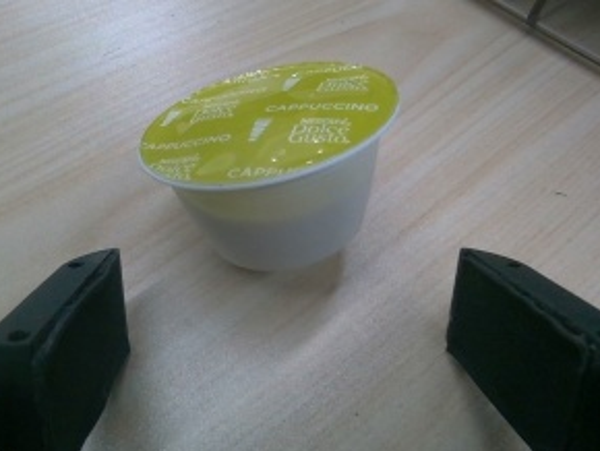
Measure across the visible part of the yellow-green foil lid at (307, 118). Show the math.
Actual span ≈ 5.1 cm
Endpoints: (141, 148), (398, 102)
Span in the image = √((398 - 141)² + (148 - 102)²) = 261 px
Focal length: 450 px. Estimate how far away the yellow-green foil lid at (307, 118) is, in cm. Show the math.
Distance from the camera = focal length · actual span / span in the image = 450 · 5.1 / 261 = 8.8 cm
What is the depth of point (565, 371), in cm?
6.1
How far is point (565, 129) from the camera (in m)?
0.139
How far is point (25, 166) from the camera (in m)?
0.132
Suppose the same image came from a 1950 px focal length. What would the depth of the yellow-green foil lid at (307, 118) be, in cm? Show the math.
Distance from the camera = focal length · actual span / span in the image = 1950 · 5.1 / 261 = 38.1 cm
